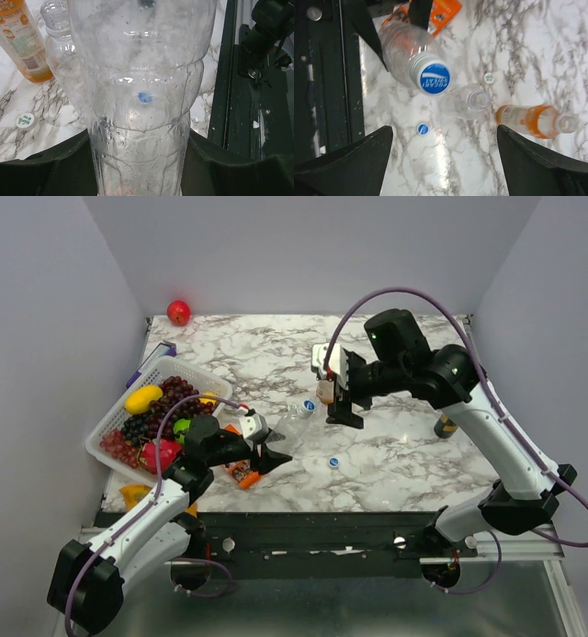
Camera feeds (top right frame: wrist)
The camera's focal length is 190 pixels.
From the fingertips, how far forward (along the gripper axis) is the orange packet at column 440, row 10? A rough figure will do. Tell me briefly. The orange packet at column 440, row 10: 38 cm.
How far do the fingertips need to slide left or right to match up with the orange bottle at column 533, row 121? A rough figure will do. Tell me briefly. For the orange bottle at column 533, row 121: 16 cm to the right.
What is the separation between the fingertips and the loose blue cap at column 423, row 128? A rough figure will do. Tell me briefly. I estimate 32 cm.
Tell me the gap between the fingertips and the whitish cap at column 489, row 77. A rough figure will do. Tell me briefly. roughly 38 cm
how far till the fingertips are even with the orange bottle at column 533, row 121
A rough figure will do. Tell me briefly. Around 12 cm to go.
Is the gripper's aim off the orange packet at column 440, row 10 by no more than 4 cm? No.
